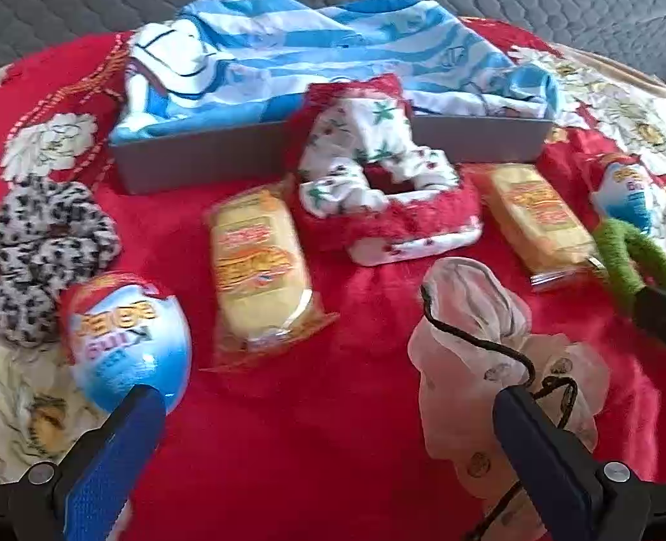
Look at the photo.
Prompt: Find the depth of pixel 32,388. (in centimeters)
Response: 13.8 cm

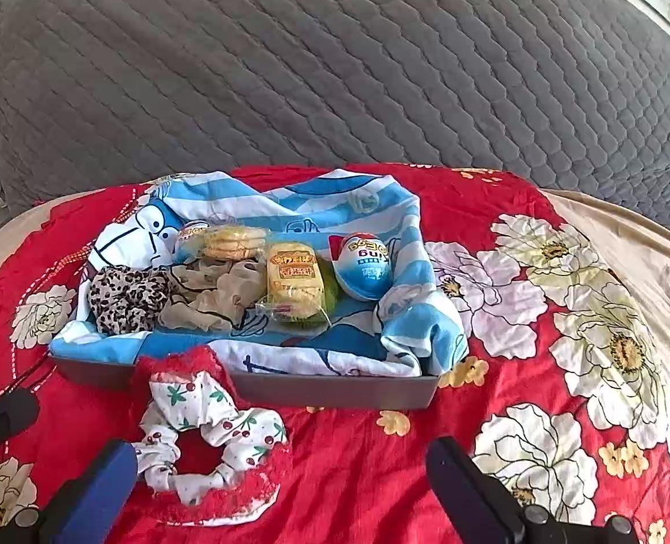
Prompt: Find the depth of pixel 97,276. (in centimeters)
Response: 26.5 cm

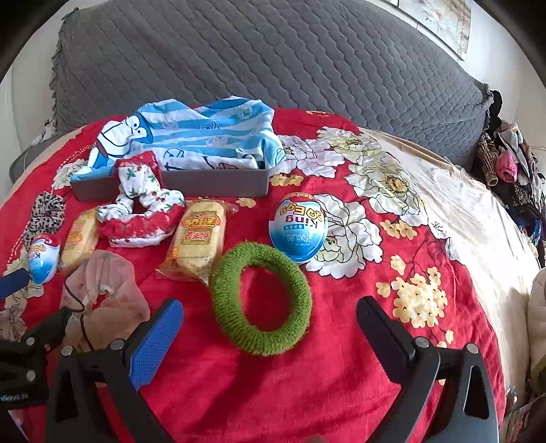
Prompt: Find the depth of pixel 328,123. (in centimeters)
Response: 42.9 cm

